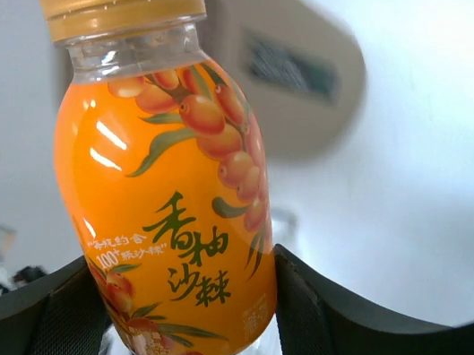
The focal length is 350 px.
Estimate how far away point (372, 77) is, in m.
0.358
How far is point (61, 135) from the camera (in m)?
0.093
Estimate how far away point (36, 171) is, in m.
0.615
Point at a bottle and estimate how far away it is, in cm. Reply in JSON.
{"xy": [160, 155], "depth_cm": 8.6}
